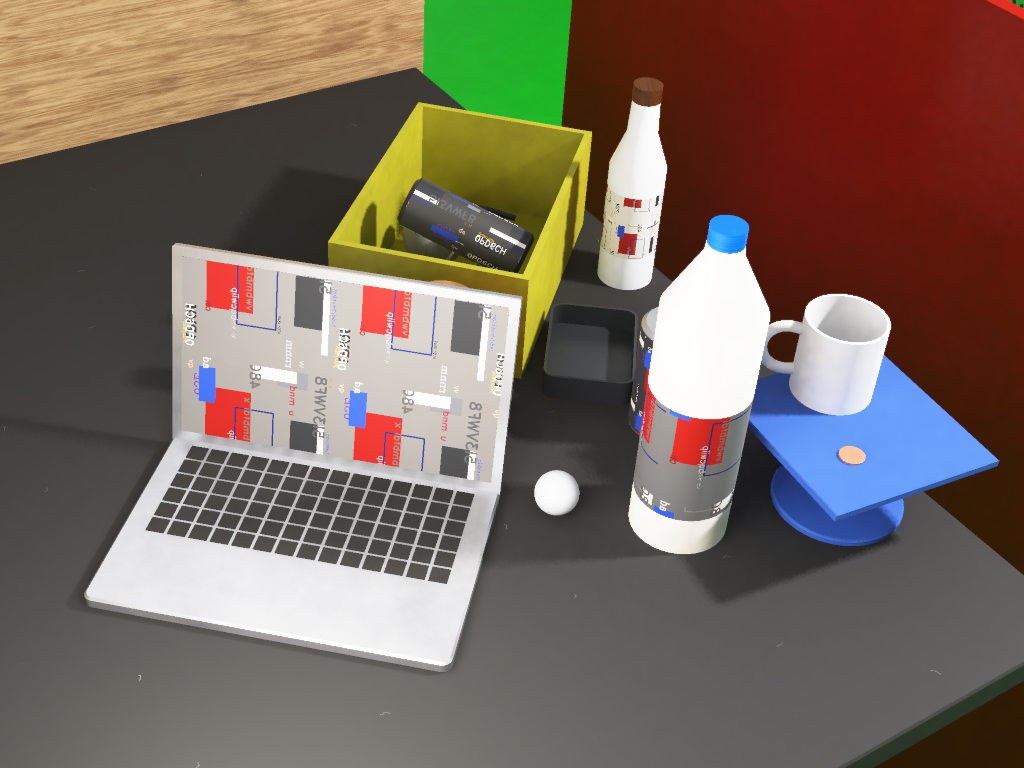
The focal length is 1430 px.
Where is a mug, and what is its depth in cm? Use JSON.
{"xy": [830, 361], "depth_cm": 123.1}
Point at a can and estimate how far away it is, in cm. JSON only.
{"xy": [464, 227], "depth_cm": 143.5}
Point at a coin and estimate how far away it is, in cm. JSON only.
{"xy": [851, 455], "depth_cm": 122.0}
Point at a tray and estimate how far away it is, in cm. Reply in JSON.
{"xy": [590, 354], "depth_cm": 146.0}
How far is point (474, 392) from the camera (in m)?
1.244
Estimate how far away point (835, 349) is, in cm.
122.2
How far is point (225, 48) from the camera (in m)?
1.764
